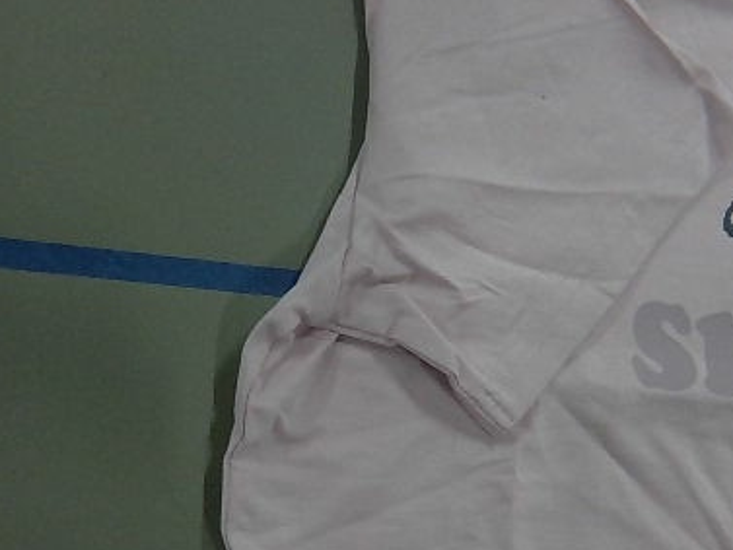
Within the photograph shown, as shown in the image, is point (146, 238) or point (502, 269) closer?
point (146, 238)

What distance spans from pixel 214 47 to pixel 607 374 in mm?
184

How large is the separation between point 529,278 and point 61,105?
174mm

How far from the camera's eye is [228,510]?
0.940ft

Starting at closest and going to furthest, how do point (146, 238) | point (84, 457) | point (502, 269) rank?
point (84, 457) → point (146, 238) → point (502, 269)

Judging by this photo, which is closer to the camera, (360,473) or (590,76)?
(360,473)

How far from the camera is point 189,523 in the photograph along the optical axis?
0.932 feet

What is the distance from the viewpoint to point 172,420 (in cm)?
29.1

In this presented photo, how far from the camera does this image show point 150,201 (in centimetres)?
30.7

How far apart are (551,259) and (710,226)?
0.070m

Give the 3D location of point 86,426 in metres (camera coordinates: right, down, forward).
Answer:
(-0.089, 0.048, 0.284)

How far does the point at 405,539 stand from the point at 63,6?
0.707 feet

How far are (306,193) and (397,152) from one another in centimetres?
3.8

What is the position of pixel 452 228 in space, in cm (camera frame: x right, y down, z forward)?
(3.1, -1.7, 33.0)

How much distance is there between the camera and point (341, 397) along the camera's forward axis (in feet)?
1.001

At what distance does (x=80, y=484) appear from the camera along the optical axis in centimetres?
27.9

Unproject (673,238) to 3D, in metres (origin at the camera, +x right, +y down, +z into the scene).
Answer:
(0.118, -0.014, 0.352)

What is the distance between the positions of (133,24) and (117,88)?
25 mm

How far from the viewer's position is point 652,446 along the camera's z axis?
0.328 m

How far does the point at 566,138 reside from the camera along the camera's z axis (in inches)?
13.83

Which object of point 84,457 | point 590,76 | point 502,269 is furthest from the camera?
point 590,76

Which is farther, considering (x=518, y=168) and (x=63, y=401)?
(x=518, y=168)

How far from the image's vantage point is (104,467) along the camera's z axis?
282 mm
